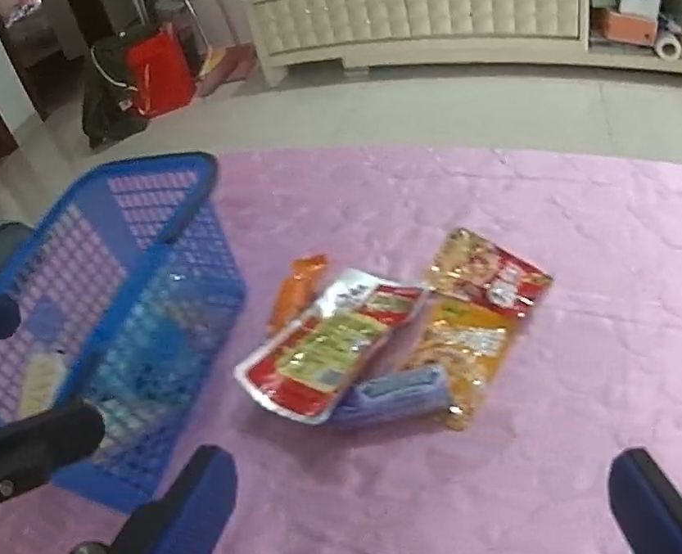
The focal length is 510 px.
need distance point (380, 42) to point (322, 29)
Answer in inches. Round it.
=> ~8 in
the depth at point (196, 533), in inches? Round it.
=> ~4 in
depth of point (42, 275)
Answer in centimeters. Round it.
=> ~36 cm
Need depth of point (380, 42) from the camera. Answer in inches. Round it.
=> ~57 in
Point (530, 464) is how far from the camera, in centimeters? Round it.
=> ~26 cm
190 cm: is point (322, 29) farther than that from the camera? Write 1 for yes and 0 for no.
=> 0
